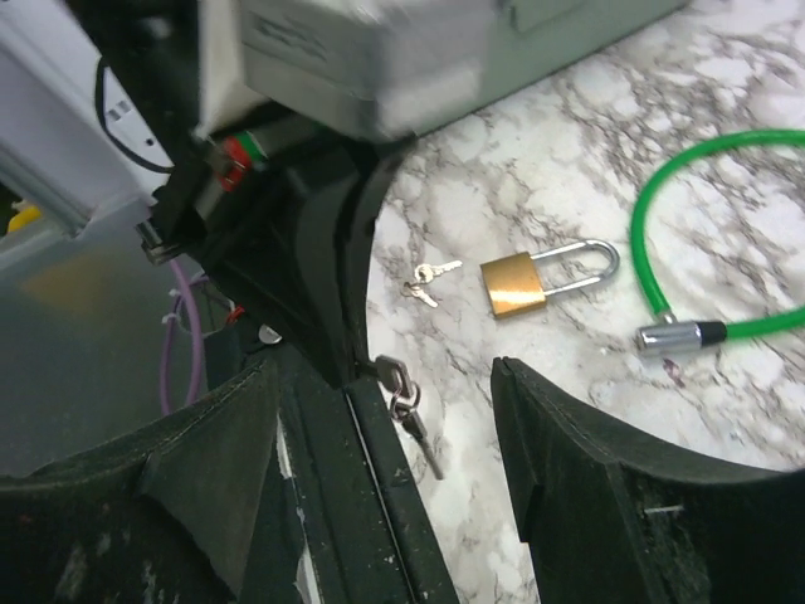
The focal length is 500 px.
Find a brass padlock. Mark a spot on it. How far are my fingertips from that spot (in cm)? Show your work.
Where the fingertips would meet: at (386, 370), depth ~ 14.9 cm
Brass padlock: at (512, 282), depth ~ 42.6 cm
Ahead = object depth - fingertip depth = 42.6 - 14.9 = 27.7 cm
Right of the fingertips ~ 9.7 cm
Down from the fingertips ~ -3.9 cm
Total distance = sqrt(ahead**2 + right**2 + down**2) = sqrt(27.7**2 + 9.7**2 + (-3.9)**2) = 29.6 cm
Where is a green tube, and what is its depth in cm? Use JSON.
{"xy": [759, 326], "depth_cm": 35.0}
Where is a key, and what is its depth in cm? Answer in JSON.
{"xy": [425, 273], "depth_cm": 47.7}
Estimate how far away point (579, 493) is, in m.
0.075
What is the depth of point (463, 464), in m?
0.371
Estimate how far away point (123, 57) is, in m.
0.152
